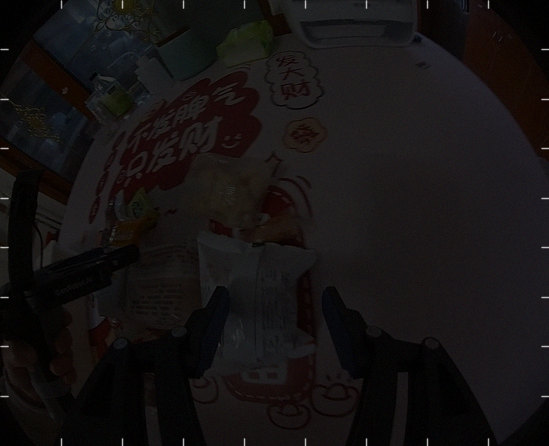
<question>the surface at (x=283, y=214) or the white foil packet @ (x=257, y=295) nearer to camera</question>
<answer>the white foil packet @ (x=257, y=295)</answer>
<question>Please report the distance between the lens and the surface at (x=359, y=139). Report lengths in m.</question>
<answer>0.189m</answer>
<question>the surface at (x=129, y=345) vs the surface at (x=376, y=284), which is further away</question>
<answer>the surface at (x=376, y=284)</answer>
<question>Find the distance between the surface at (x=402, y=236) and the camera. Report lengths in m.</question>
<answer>0.152m</answer>
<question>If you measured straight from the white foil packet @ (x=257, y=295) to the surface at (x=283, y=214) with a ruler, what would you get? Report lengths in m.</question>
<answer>0.083m</answer>
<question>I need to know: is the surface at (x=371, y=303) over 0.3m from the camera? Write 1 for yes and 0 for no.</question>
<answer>0</answer>
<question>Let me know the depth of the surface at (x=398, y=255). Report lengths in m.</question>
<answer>0.149m</answer>
